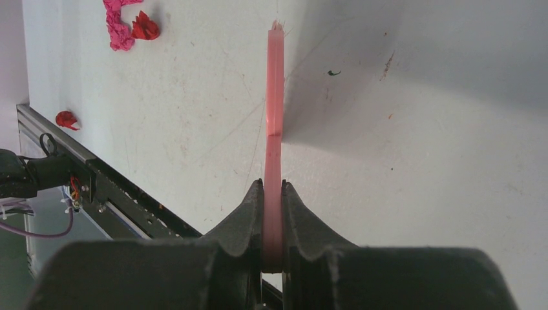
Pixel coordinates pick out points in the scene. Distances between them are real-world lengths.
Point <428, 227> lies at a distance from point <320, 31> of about 19.2 cm.
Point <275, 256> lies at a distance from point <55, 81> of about 68.5 cm.
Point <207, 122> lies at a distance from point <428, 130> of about 24.5 cm.
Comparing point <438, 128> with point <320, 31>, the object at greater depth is point <320, 31>.
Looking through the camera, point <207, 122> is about 34.8 cm away.
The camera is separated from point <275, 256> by 10.0 cm.
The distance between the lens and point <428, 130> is 21.6 cm.
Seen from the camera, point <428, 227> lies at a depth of 22.8 cm.
